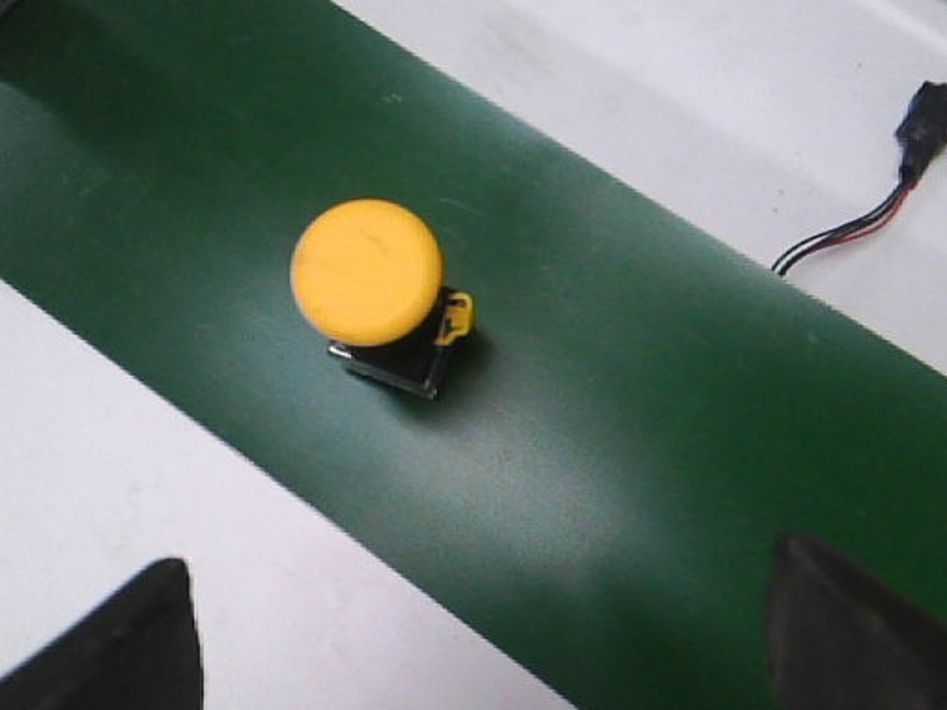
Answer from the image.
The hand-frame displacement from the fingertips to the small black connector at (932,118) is 17.5 cm to the right, 3.5 cm up and 27.7 cm forward.
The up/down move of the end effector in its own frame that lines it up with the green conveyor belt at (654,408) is 4.2 cm down.
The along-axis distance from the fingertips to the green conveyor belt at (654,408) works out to 16.7 cm.
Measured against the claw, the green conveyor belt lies right.
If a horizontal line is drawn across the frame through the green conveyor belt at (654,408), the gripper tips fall below it.
